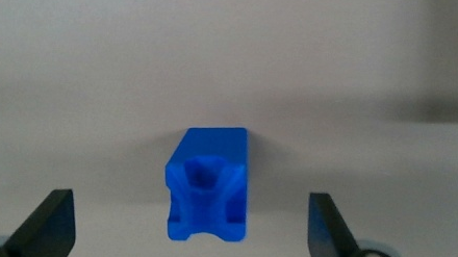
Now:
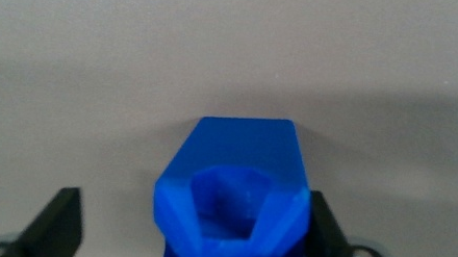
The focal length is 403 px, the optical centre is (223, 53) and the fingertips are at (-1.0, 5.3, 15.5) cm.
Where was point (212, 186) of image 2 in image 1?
[192, 167]
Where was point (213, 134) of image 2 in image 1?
[196, 138]
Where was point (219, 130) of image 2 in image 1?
[199, 135]
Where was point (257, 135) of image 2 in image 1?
[221, 137]
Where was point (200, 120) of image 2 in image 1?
[187, 130]
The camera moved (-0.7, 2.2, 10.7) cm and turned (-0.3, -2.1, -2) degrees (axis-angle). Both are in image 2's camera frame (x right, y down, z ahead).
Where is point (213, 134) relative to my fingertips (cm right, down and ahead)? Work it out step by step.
Same point in image 1: (196, 138)
Lens distortion: small
Without the rotation = (196, 138) rotated by (0.3, 2.1, 2) degrees = (208, 135)
Disparity in x = 208 - 213 = -5 px, too small to triangulate
Depth by eye ≈ 16.4 cm
Right of the camera = (x - centre x) * depth / focal length = (213 - 223) * 16.4 / 403 = -0.4 cm
Down from the camera = (y - centre y) * depth / focal length = (134 - 53) * 16.4 / 403 = 3.3 cm
Offset = (right, down, depth) - fingertips = (-0.4, 3.3, 16.4) - (-1.0, 5.3, 15.5) = (0.6, -2.0, 0.9) cm
Between the fingers? no
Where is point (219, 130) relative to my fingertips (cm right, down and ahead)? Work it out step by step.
Same point in image 1: (199, 135)
Lens distortion: small
Without the rotation = (199, 135) rotated by (0.3, 2.1, 2) degrees = (211, 132)
Disparity in x = 211 - 219 = -8 px, too small to triangulate
Depth by eye ≈ 16.9 cm
Right of the camera = (x - centre x) * depth / focal length = (219 - 223) * 16.9 / 403 = -0.2 cm
Down from the camera = (y - centre y) * depth / focal length = (130 - 53) * 16.9 / 403 = 3.2 cm
Offset = (right, down, depth) - fingertips = (-0.2, 3.2, 16.9) - (-1.0, 5.3, 15.5) = (0.8, -2.1, 1.4) cm
Between the fingers? no
